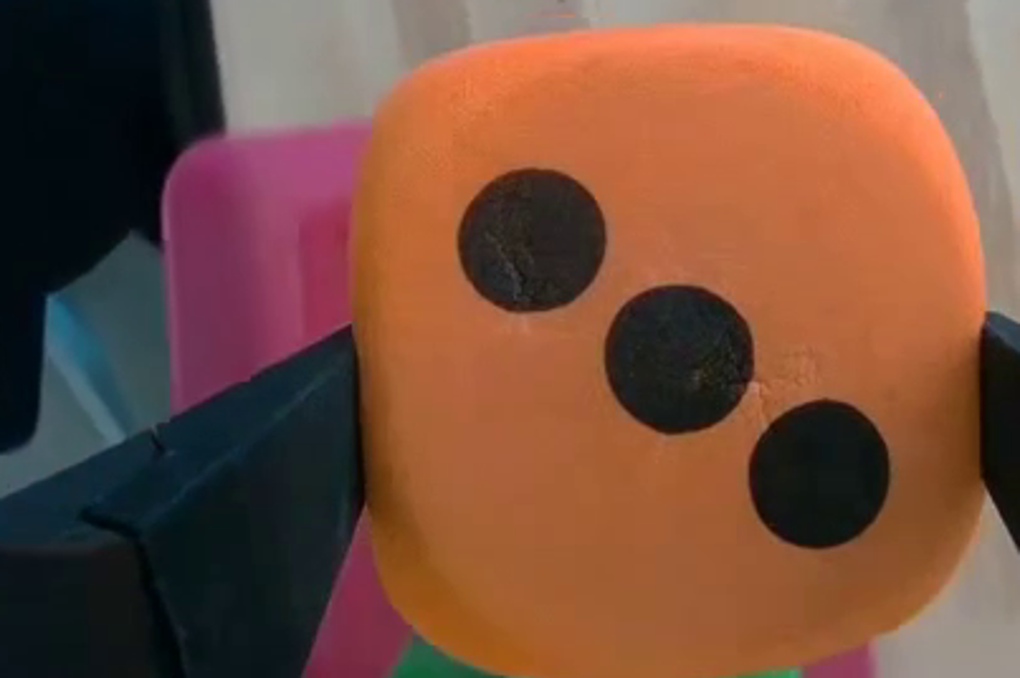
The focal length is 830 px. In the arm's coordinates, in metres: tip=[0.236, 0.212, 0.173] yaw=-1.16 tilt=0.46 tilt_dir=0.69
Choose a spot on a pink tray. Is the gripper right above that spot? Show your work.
Pink tray: pixel (256, 191)
Spot straight below the gripper: (691, 363)
Offset right in the image ≈ -0.136 m
Offset up in the image ≈ 0.039 m
Image right, in the arm's axes = (cos(yaw), sin(yaw)) = (cos(-1.16), sin(-1.16)) = (0.399, -0.917)
Image up, in the arm's axes = (-sin(yaw), cos(yaw)) = (0.917, 0.399)
Move = offset right × image right + offset up × image up = -0.136 × (0.399, -0.917) + 0.039 × (0.917, 0.399) = (-0.019, 0.140) m
New position = tip + move = (0.236, 0.212) + (-0.019, 0.140) = (0.217, 0.352) m
Distance to move = √((-0.019)² + 0.140²) = 0.141 m
Lined up (within 0.02 m)? 0.141 ≥ 0.02, so no
